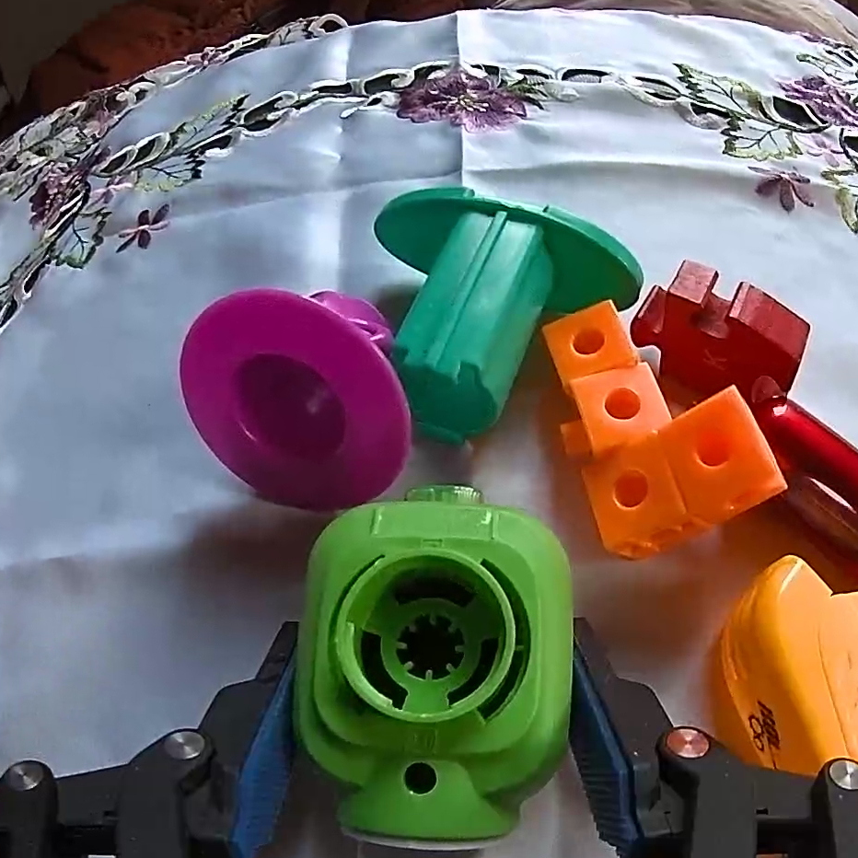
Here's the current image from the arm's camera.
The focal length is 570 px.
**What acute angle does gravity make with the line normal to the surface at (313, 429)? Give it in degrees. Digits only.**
46

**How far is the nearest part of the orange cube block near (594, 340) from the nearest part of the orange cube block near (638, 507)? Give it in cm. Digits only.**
2

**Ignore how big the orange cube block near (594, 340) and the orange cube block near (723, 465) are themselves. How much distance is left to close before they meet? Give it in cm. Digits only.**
2

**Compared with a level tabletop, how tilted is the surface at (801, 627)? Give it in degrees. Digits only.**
6

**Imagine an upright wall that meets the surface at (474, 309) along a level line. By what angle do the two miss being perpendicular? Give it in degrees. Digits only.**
13

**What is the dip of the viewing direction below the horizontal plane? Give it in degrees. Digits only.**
59

